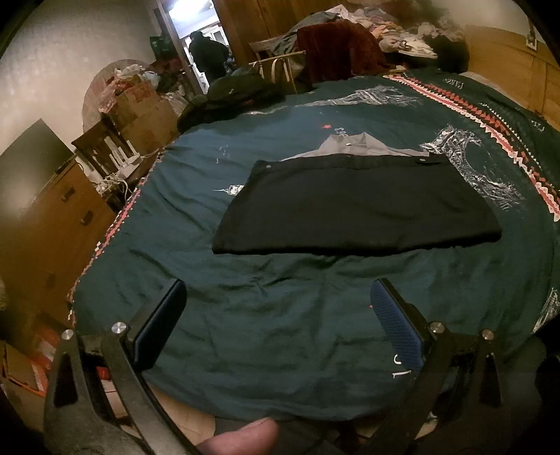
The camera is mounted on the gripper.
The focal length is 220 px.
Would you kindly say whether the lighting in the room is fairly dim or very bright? Fairly dim
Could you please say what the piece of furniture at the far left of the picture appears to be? A wooden chest of drawers
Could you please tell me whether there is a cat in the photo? No, there isn't.
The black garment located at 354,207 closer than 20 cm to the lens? No
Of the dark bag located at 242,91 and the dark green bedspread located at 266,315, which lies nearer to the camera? dark green bedspread
